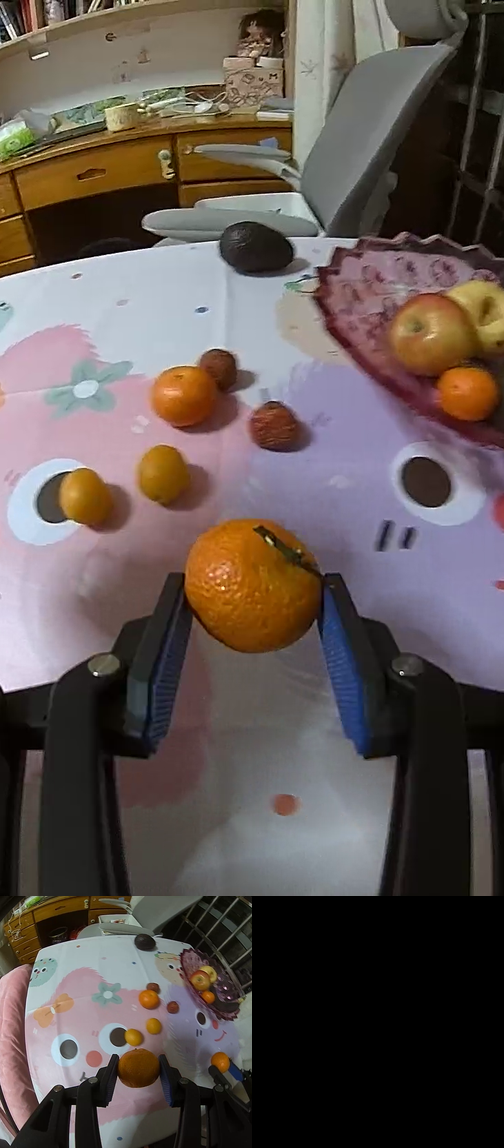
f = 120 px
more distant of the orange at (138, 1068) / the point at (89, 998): the point at (89, 998)
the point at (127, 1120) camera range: 0.198 m
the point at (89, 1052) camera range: 0.235 m
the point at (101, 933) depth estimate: 0.567 m
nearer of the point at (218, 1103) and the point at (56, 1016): the point at (218, 1103)
